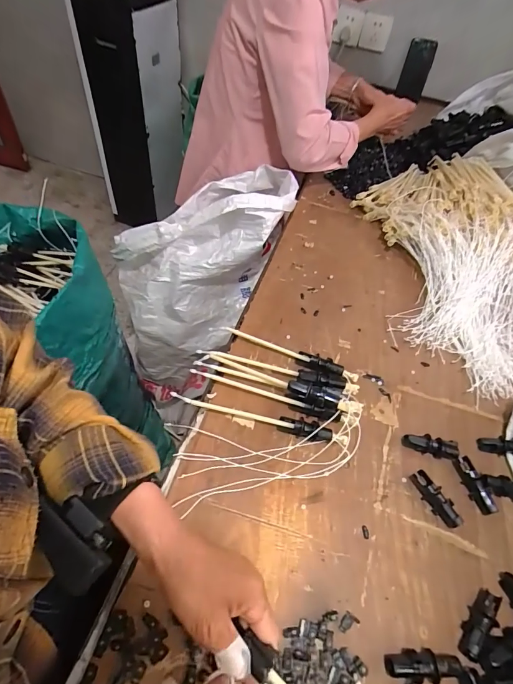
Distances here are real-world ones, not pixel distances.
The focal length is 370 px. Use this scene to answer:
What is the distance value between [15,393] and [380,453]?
40.5cm

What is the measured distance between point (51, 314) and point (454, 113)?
1.180 m

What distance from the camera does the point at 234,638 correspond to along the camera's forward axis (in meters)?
0.256

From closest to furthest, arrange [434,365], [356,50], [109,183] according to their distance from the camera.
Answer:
1. [434,365]
2. [356,50]
3. [109,183]

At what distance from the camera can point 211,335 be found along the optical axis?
791 mm

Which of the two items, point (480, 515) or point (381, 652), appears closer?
point (381, 652)

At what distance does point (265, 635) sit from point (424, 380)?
399mm

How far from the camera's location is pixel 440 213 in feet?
2.216

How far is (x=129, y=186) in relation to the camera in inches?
57.03

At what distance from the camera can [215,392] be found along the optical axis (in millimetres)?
491

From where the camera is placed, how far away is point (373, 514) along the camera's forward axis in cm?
42.7

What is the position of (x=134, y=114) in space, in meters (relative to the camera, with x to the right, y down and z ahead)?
(-0.396, -0.737, 1.190)

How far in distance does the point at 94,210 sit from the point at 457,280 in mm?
1641

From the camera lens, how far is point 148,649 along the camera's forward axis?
32.6 centimetres

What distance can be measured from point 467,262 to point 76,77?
1271 millimetres

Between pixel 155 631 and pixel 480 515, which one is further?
pixel 480 515

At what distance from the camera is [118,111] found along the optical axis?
1.187m

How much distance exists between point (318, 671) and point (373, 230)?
702 millimetres

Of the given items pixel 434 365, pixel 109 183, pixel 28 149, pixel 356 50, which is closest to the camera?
pixel 434 365

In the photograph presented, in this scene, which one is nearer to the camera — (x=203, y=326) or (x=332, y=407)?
(x=332, y=407)

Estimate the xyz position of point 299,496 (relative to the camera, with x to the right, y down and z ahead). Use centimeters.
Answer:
(5.0, 17.9, 42.6)

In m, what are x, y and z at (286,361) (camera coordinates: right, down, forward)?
(0.044, 0.027, 0.532)

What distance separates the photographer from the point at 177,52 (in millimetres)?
1144
